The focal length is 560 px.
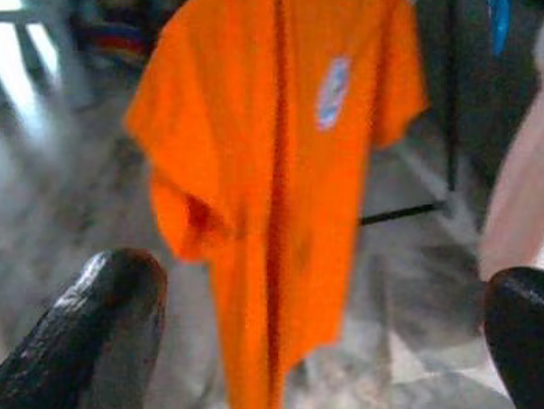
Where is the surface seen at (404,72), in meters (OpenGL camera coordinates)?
(0.163, 0.161, -0.693)

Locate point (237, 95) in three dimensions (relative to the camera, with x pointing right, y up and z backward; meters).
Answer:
(-0.024, 0.077, -0.405)

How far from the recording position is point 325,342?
2.748ft

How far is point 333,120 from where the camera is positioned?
0.617 meters

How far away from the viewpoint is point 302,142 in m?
0.516

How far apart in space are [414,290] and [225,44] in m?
0.790

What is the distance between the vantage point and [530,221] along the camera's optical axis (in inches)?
26.01

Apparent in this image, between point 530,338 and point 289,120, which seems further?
point 289,120

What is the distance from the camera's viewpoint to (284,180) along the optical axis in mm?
506

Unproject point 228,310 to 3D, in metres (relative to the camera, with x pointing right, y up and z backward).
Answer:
(-0.045, -0.109, -0.570)

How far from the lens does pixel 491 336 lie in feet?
0.325

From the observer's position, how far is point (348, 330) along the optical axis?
986 mm

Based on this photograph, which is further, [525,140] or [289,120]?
[525,140]

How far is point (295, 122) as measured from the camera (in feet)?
1.592

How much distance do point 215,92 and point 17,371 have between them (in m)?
0.320

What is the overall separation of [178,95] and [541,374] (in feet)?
0.978

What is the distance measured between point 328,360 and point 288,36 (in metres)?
0.646

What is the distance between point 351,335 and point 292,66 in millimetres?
639

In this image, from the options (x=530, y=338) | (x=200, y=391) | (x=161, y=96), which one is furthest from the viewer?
(x=200, y=391)

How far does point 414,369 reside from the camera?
0.923 metres

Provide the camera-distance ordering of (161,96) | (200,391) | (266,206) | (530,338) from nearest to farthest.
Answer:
(530,338)
(161,96)
(266,206)
(200,391)

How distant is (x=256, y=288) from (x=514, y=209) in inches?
14.45

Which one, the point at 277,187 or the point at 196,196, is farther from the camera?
the point at 277,187
